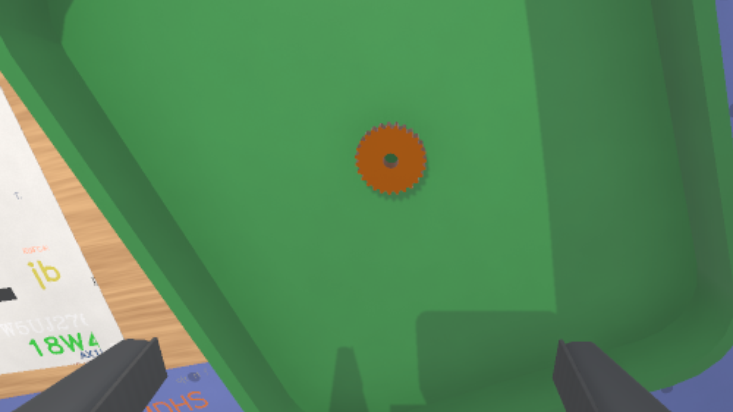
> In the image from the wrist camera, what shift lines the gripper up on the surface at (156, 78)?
4.1 in to the left, 1.8 in up
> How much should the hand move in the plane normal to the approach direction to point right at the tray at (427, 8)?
0.7 in to the right, 3.0 in up
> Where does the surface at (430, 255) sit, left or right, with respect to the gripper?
right
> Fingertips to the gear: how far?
4.5 in
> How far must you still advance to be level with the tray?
4.9 in
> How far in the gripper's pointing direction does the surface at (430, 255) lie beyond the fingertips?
4.8 in
